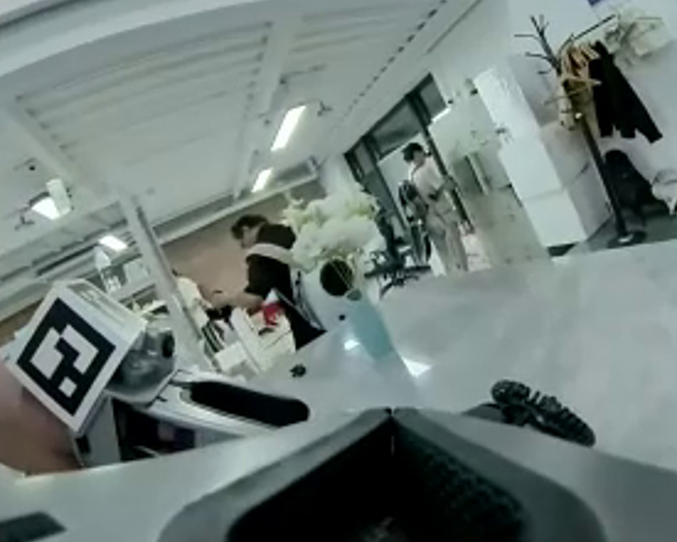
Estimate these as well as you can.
How far off is pixel (301, 67) from whoever took this picture?
3.03 meters
Less than 5 meters between the lens and pixel (240, 60)?
yes
Tell me how far it is between pixel (397, 139) and pixel (171, 117).
2.32 meters
